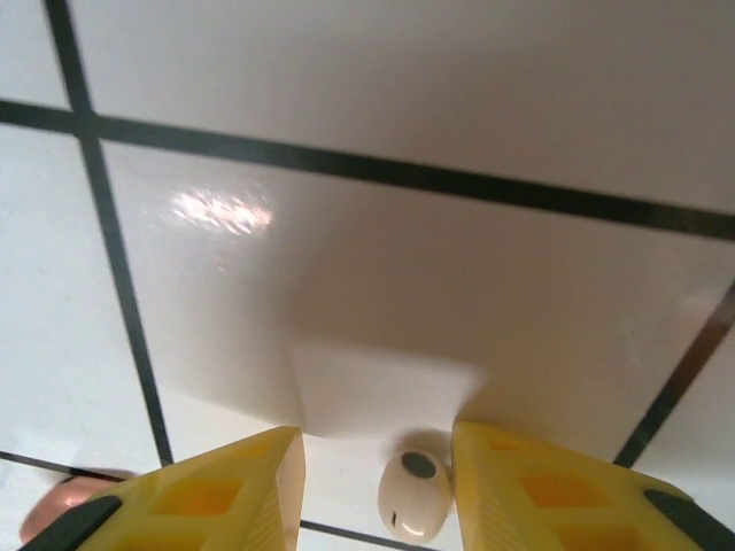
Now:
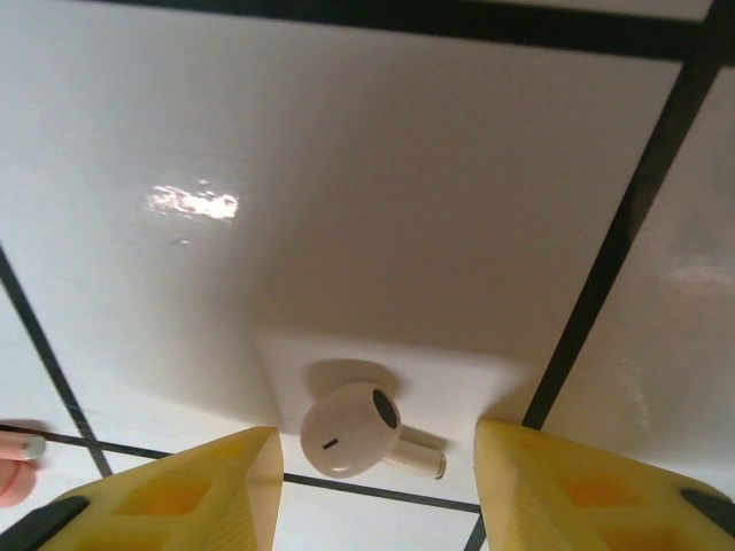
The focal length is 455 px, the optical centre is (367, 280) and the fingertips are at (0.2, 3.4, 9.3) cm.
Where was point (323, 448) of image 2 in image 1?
[392, 520]
